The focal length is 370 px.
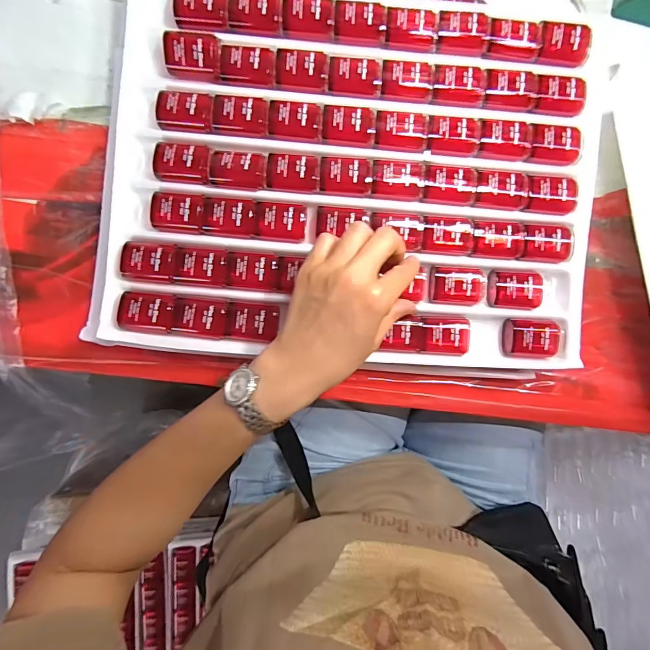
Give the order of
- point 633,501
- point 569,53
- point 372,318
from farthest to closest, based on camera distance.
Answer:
point 633,501, point 569,53, point 372,318

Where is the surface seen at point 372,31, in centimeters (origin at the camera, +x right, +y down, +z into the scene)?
(3.9, -24.0, 28.4)

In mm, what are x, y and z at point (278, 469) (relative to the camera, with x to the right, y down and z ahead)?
(-46, 148, 405)

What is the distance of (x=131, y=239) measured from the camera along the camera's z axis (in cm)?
30.8

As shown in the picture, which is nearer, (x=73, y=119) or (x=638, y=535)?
(x=73, y=119)

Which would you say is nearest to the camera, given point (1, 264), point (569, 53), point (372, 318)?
point (372, 318)

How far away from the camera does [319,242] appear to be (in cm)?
27.1

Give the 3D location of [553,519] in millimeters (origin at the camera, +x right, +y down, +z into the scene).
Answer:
(354, 297, 572)

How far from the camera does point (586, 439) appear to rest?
0.562m

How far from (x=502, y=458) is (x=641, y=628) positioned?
450 mm

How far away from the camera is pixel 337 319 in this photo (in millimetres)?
239

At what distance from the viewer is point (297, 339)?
25.2 centimetres

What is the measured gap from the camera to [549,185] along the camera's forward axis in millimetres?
285

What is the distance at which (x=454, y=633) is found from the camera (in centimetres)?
23.3

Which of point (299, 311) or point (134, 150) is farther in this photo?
point (134, 150)

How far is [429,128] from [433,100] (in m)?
0.029

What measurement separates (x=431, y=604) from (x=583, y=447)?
451 mm

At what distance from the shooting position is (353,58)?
28.5 centimetres

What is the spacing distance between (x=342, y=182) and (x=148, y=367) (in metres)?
0.243

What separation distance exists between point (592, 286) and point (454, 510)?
250 mm

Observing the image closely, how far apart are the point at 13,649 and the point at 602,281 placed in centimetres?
49.3

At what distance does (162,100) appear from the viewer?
288 mm

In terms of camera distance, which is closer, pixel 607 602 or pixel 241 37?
pixel 241 37
